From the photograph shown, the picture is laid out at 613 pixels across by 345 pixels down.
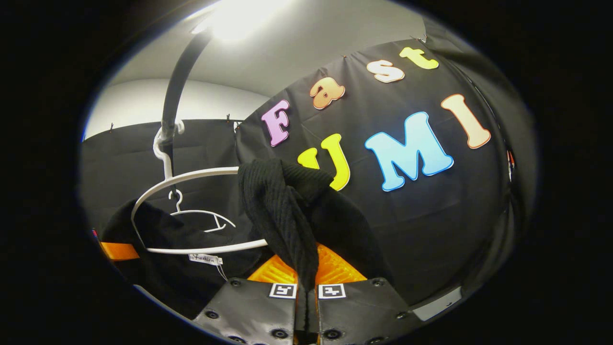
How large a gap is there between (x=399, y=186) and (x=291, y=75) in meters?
2.188

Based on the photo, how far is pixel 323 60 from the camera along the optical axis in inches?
58.66

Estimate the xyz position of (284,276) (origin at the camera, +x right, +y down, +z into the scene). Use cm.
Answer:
(-1.7, 7.7, 8.2)

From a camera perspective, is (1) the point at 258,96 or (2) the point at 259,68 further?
(1) the point at 258,96

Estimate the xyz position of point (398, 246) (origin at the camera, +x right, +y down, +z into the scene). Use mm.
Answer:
(425, 378, 570)

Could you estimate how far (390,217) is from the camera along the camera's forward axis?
0.604 meters

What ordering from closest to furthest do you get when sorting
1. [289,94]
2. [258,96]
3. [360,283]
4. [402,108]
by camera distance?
[360,283]
[402,108]
[289,94]
[258,96]

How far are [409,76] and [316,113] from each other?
0.599 metres

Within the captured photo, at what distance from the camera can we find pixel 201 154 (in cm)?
118.9

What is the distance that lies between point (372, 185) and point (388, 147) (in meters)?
0.208

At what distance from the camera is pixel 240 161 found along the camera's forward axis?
3.633ft

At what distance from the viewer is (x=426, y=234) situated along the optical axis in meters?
0.497

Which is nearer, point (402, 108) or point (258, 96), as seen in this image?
point (402, 108)

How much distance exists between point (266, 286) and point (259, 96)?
106.24 inches

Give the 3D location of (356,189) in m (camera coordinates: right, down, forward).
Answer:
(0.224, 0.075, 0.696)

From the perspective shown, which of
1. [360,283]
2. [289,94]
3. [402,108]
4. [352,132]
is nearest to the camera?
[360,283]

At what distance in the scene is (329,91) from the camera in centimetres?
76.2

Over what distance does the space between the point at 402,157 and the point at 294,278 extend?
2.114 ft

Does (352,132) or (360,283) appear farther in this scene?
(352,132)

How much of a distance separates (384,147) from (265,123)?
0.817 metres

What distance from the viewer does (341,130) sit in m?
0.737

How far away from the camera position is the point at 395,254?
57.0 cm

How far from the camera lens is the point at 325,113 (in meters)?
0.789
